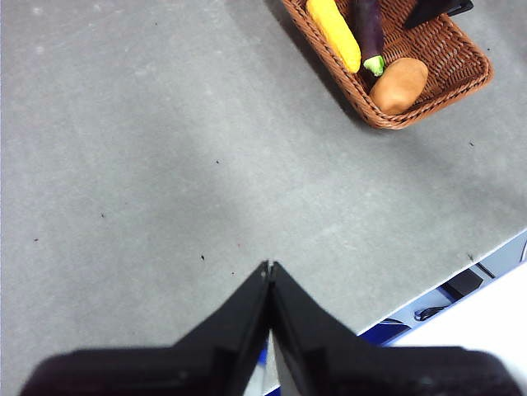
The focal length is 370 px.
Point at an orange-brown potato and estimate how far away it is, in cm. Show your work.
Pixel: (399, 85)
Edges: (383, 72), (417, 98)
Size in pixels = sqrt((417 - 383)**2 + (98 - 72)**2) = 43 px
Physical size ~ 5.3 cm
Depth = focal length * physical size / size in pixels = 370 * 5.3 / 43 = 45.6 cm
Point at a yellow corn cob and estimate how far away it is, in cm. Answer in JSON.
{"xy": [333, 31], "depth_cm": 49.1}
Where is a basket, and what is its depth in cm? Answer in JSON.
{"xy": [436, 101], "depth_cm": 42.9}
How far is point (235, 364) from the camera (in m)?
0.07
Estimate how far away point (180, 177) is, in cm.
45.5
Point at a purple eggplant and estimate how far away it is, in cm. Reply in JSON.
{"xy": [370, 28], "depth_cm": 50.0}
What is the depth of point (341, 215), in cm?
45.4
